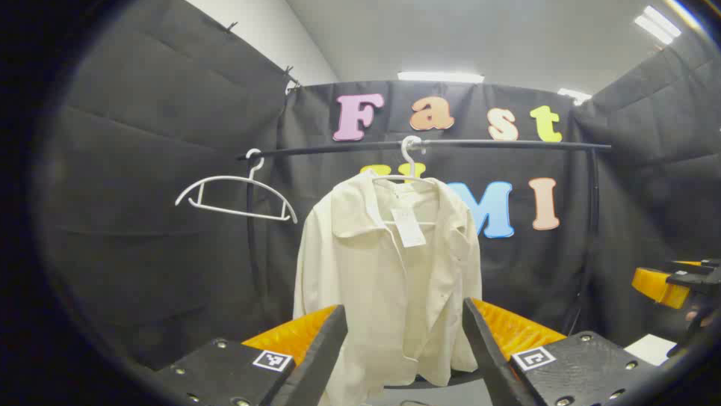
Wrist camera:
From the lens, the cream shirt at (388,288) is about 40.5 cm away.
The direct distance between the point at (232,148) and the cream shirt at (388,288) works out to 100.5 cm.
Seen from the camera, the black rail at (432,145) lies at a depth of 46.7 cm.
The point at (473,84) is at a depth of 117.2 cm.
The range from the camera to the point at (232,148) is 100.3 cm.
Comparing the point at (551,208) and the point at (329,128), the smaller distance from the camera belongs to the point at (551,208).
